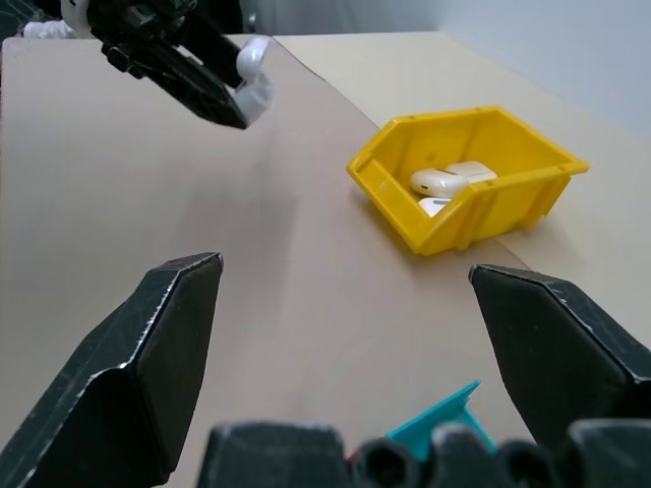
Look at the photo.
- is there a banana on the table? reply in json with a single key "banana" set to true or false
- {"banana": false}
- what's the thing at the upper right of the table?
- a yellow plastic bin
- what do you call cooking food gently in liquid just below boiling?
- simmering
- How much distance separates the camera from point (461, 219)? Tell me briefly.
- Roughly 30.8 cm.
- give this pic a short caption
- robot grippers over a table with small plastic bins
